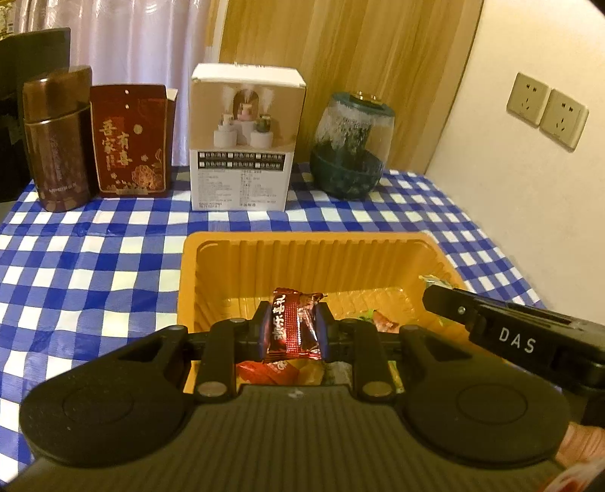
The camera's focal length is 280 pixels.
<question>Work out which of the spot at pixel column 333, row 126 and the spot at pixel column 395, row 129 is closer to the camera.</question>
<answer>Pretty sure it's the spot at pixel column 333, row 126.</answer>
<question>depth of the spot at pixel column 495, row 158</question>
<answer>Approximately 17.9 inches.</answer>
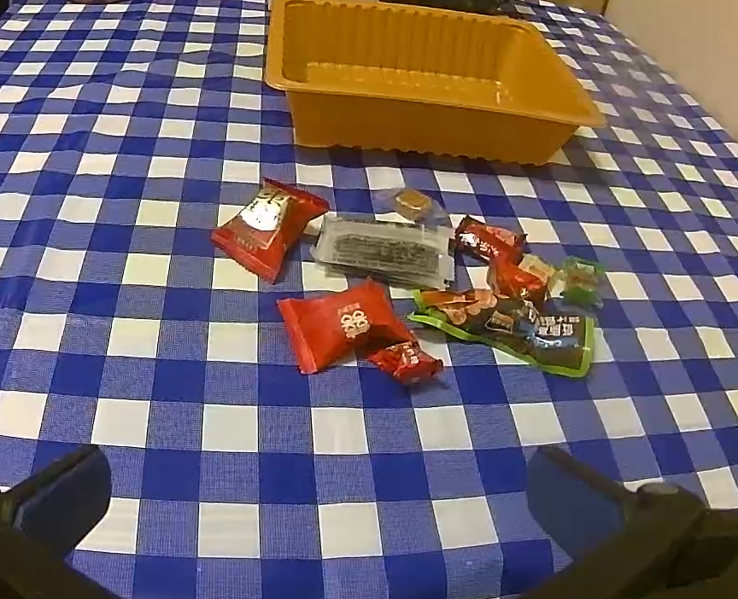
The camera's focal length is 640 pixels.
<question>Work out which of the spot at pixel column 674, row 436 and the spot at pixel column 224, row 169 is closer to the camera.</question>
<answer>Pretty sure it's the spot at pixel column 674, row 436.</answer>
<question>depth of the spot at pixel column 172, row 83</question>
<answer>Approximately 21.5 inches.</answer>
